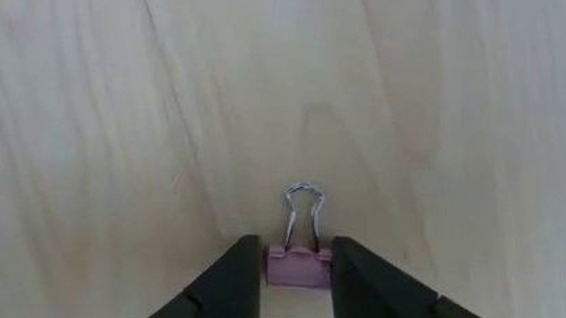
distance from camera to the small pink binder clip at pixel (298, 260): 10 centimeters
range to the spot at pixel (198, 114): 10 centimeters
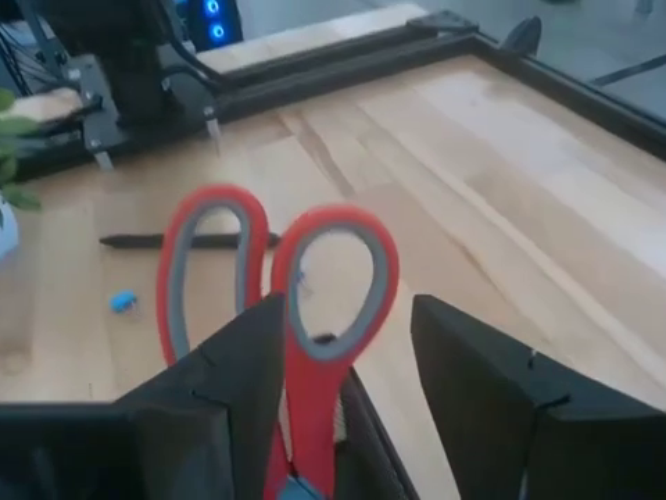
distance from camera to the red scissors at pixel (311, 382): 13 centimeters
range to the spot at pixel (572, 142): 39 centimeters
